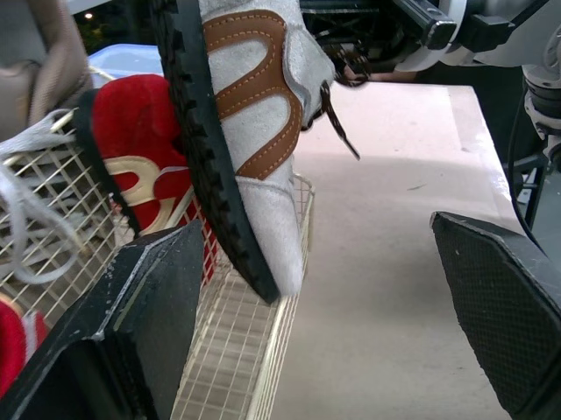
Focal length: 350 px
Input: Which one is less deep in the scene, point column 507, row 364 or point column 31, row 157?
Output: Point column 507, row 364 is the nearer one.
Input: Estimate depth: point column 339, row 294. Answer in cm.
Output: About 30.0cm from the camera.
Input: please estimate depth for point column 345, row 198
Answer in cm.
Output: 39.5cm from the camera.
